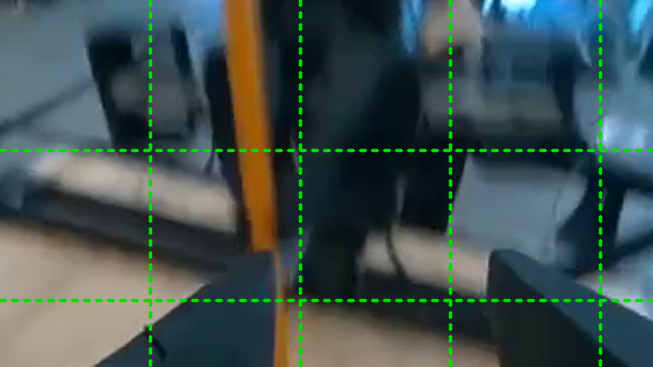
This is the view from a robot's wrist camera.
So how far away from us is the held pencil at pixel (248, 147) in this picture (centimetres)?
The depth is 17.2 centimeters.
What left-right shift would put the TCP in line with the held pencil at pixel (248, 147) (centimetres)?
That's 3.1 centimeters to the left.
